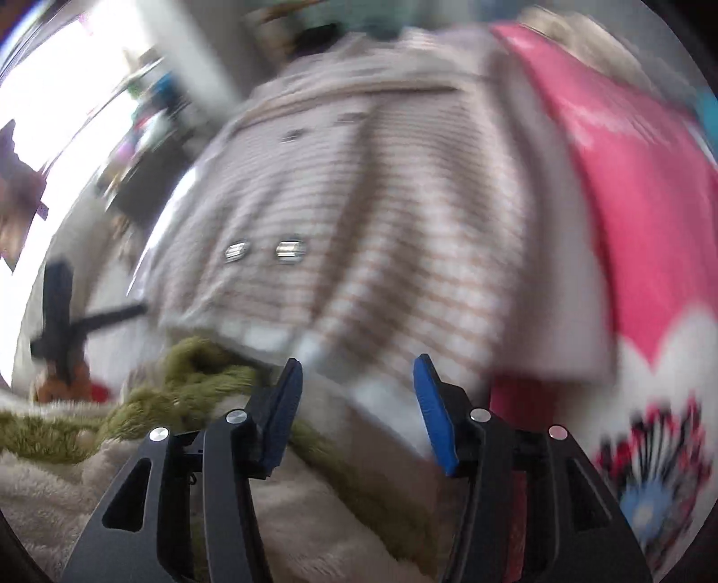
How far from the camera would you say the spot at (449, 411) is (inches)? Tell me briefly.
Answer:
Around 3.1 inches.
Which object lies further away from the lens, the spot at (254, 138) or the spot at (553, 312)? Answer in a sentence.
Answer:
It would be the spot at (254, 138).
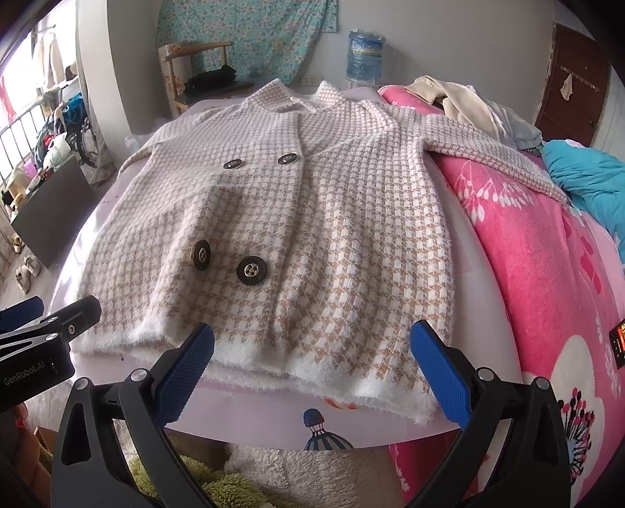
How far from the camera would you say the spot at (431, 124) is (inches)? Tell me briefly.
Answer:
Around 15.7 inches.
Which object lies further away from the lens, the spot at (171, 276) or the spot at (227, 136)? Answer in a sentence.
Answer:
It would be the spot at (227, 136).
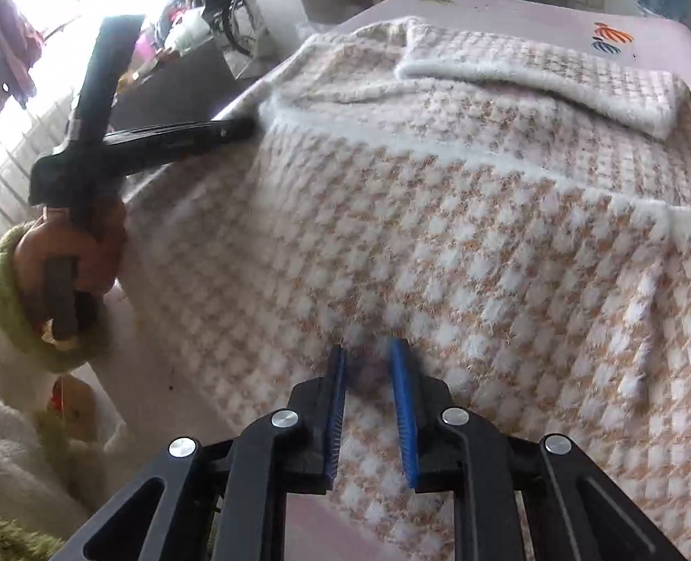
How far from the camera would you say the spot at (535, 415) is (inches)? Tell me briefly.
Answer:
Around 4.1 inches.
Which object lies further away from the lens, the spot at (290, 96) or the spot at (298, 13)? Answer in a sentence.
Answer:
It would be the spot at (298, 13).
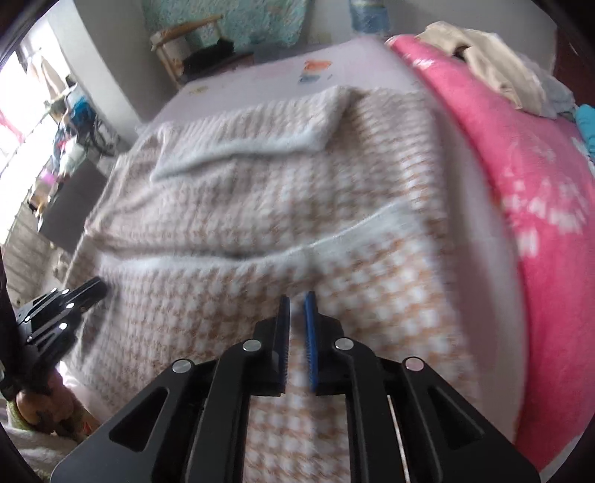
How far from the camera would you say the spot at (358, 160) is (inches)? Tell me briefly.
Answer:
Around 6.8 inches.
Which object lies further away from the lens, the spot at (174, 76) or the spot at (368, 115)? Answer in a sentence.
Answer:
It would be the spot at (174, 76).
